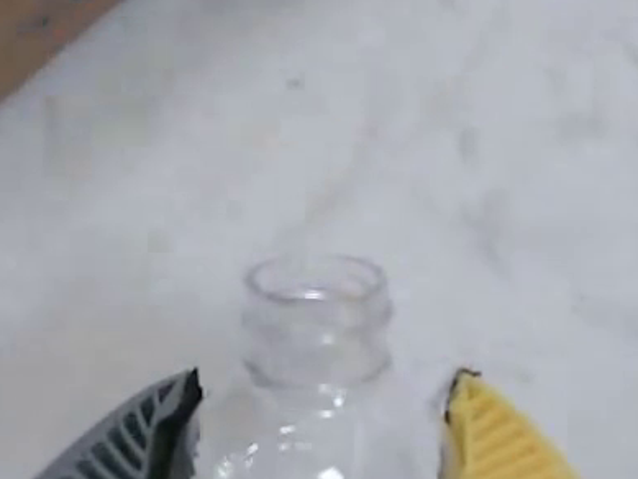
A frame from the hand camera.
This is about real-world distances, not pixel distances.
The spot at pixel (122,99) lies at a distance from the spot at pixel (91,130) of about 0.4 inches.
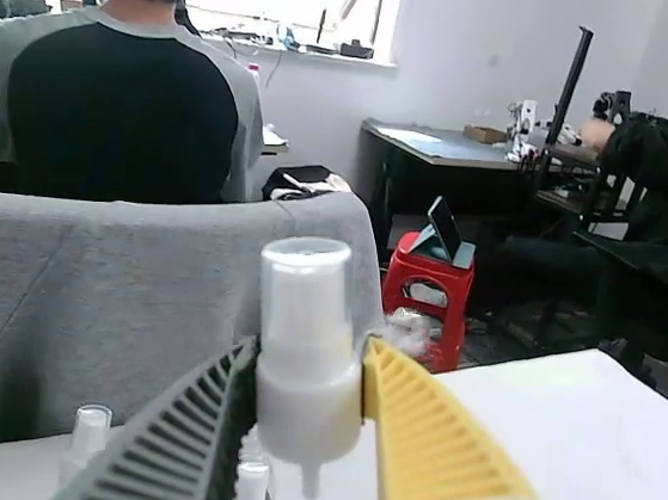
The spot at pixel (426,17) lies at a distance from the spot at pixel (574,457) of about 88.7 inches.
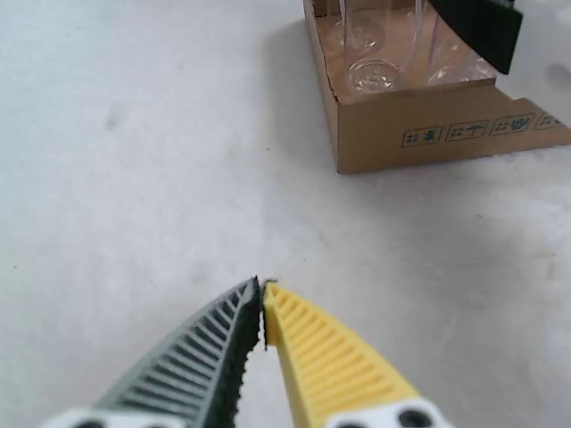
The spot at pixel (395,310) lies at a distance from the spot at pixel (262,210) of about 3.2 inches.
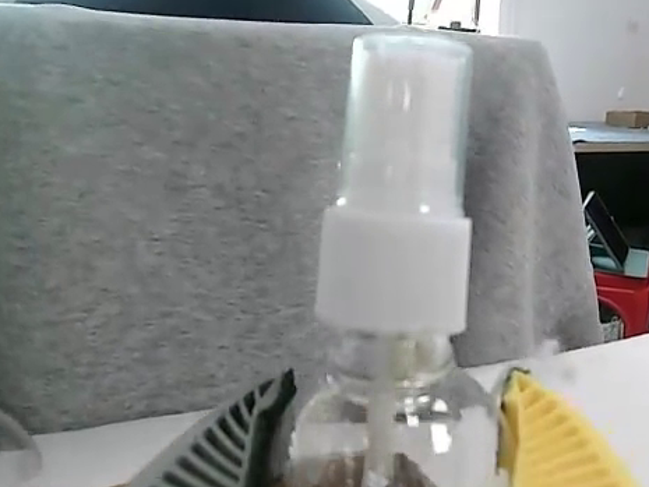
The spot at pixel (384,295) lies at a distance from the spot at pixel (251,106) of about 8.9 inches.
